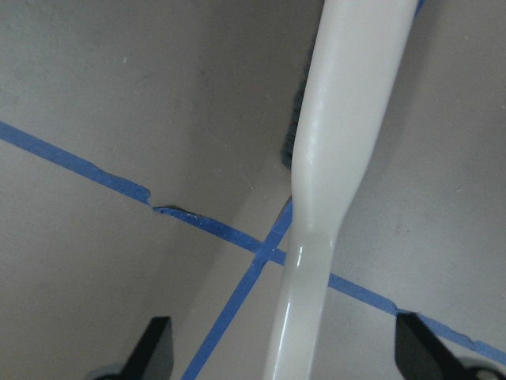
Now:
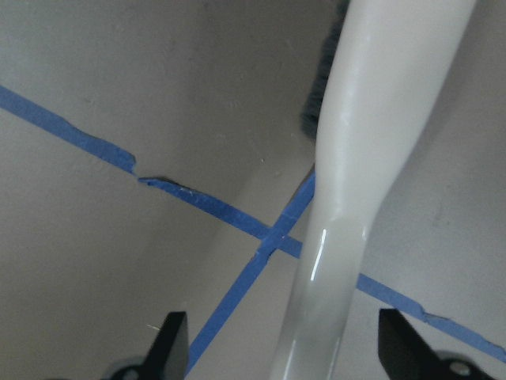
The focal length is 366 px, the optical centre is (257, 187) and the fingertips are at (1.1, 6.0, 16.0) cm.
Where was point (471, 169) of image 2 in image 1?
[422, 186]
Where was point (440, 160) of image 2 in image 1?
[395, 180]
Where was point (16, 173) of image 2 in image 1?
[53, 209]
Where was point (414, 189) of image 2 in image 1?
[376, 205]
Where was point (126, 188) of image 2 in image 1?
[143, 216]
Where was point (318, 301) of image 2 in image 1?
[298, 304]
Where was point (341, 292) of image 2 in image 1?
[316, 295]
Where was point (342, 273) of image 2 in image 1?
[316, 278]
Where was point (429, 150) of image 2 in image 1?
[385, 173]
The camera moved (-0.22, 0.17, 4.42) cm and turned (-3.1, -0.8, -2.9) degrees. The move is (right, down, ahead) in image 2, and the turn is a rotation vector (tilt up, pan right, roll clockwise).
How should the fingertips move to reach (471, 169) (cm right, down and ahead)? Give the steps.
Match in image 1: (422, 186)
Lens distortion: small
With the camera's turn undone = (422, 186) rotated by (3.1, 0.8, 2.9) degrees = (429, 175)
Parallax in x = 429 - 471 = -42 px
Pixels from centre = 429 - 257 = 172 px
Depth = (focal length * move right - pixels from centre * move ahead) / parallax = (366 * (-0.22) - 172 * 4.42) / (-42) = (-80.52 - 760.24) / (-42) = -840.76 / (-42) = 20.0 cm
Right of the camera = (x - centre x) * depth / focal length = (471 - 257) * 20.0 / 366 = 11.7 cm
Down from the camera = (y - centre y) * depth / focal length = (169 - 187) * 20.0 / 366 = -1.0 cm
Offset = (right, down, depth) - fingertips = (11.7, -1.0, 20.0) - (1.1, 6.0, 16.0) = (10.6, -7.0, 4.0) cm
Between the fingers? no
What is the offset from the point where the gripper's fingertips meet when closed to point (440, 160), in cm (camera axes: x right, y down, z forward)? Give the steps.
Match in image 1: (395, 180)
Lens distortion: small
With the camera's turn undone = (395, 180) rotated by (3.1, 0.8, 2.9) degrees = (402, 167)
Parallax in x = 402 - 440 = -38 px
Pixels from centre = 402 - 257 = 145 px
Depth = (focal length * move right - pixels from centre * move ahead) / parallax = (366 * (-0.22) - 145 * 4.42) / (-38) = (-80.52 - 640.9) / (-38) = -721.42 / (-38) = 19.0 cm
Right of the camera = (x - centre x) * depth / focal length = (440 - 257) * 19.0 / 366 = 9.5 cm
Down from the camera = (y - centre y) * depth / focal length = (160 - 187) * 19.0 / 366 = -1.4 cm
Offset = (right, down, depth) - fingertips = (9.5, -1.4, 19.0) - (1.1, 6.0, 16.0) = (8.4, -7.4, 3.0) cm
Between the fingers? no
